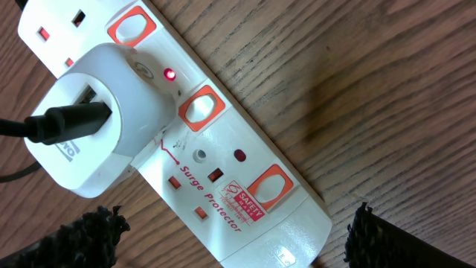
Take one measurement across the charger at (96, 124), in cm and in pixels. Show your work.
True size ~ 6.6 cm
Endpoints: (48, 172), (150, 71)
Apparent size = sqrt((150 - 48)**2 + (172 - 71)**2) = 144 px
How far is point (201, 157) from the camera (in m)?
0.127
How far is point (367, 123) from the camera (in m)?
0.131
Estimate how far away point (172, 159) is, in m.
0.130
